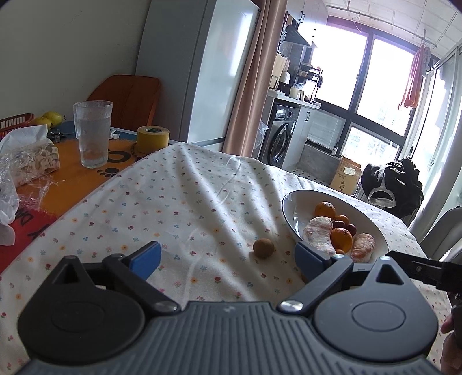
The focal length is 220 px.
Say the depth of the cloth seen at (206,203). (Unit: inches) The camera is 13.1 inches from the cloth seen at (206,203).
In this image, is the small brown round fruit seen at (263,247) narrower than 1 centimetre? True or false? false
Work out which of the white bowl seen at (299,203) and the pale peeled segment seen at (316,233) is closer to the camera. The closer one is the pale peeled segment.
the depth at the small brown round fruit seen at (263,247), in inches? Around 10.4 inches.
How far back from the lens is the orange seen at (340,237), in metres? About 0.284 metres.
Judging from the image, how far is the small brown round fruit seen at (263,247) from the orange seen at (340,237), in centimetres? About 12.4 centimetres apart.
